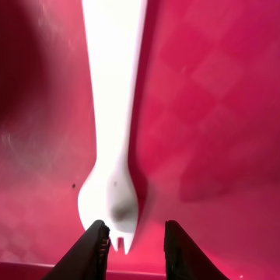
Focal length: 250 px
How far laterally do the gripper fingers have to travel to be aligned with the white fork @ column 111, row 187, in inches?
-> left: 0.4 in
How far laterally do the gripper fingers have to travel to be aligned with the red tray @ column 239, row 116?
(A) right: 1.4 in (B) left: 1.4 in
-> (A) right: 1.4 in
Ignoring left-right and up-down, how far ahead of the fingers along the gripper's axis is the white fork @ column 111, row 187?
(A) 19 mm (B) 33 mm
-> (A) 19 mm
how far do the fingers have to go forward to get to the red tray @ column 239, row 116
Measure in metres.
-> 0.008 m
